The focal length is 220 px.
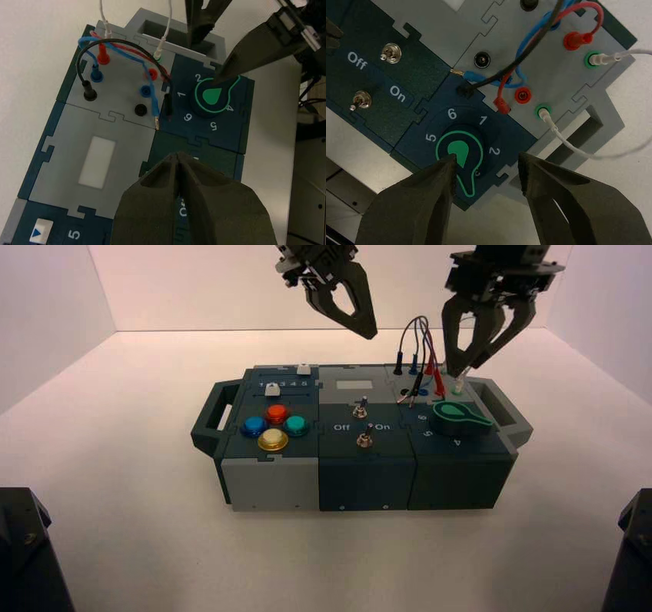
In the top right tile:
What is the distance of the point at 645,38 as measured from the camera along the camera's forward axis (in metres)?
0.246

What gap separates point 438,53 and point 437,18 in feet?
0.088

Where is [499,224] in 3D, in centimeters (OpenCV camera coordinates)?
(1.6, 15.6, 33.4)

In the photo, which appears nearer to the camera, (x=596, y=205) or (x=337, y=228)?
(x=596, y=205)

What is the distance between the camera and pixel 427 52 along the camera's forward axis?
0.180 metres

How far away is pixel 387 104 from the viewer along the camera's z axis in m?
0.196

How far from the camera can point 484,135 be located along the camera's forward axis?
20.0 cm

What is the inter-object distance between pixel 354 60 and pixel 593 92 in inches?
8.18

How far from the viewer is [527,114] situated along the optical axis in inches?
7.54

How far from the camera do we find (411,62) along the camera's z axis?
0.601ft

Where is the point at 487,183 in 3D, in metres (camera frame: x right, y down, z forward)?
(-0.002, 0.061, 0.215)

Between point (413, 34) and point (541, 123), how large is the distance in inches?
5.23

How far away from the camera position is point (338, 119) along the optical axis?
298 mm

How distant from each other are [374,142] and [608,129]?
0.713 feet

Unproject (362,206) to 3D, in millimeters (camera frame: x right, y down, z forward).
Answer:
(-275, 182, 453)

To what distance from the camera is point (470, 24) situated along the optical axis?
0.564 ft

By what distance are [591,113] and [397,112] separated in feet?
0.582

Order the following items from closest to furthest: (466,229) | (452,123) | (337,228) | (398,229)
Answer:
(398,229), (452,123), (466,229), (337,228)

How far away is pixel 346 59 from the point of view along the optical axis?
18.6 cm

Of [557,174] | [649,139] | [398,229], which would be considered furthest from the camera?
[649,139]

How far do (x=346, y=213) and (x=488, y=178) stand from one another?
15.84 inches

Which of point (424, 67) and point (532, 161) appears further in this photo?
point (424, 67)

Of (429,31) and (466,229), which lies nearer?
(429,31)
